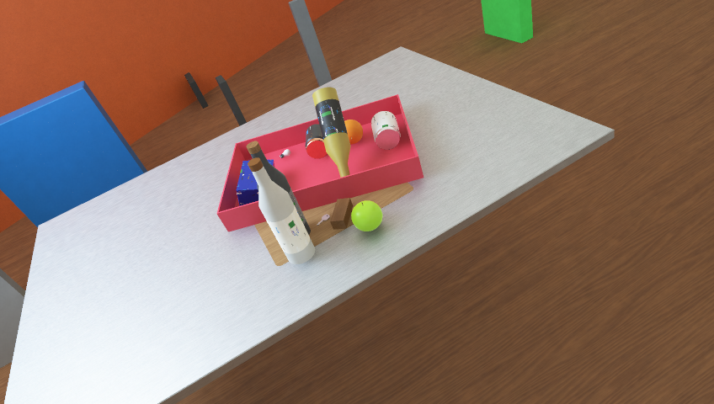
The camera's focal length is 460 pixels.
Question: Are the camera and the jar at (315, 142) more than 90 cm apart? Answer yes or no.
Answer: Yes

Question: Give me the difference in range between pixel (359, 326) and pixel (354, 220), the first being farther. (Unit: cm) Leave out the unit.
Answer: 63

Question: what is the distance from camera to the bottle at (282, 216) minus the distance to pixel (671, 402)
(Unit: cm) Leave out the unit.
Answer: -21

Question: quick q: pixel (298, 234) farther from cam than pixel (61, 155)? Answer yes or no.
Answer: No

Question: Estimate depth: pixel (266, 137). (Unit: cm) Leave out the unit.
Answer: 165

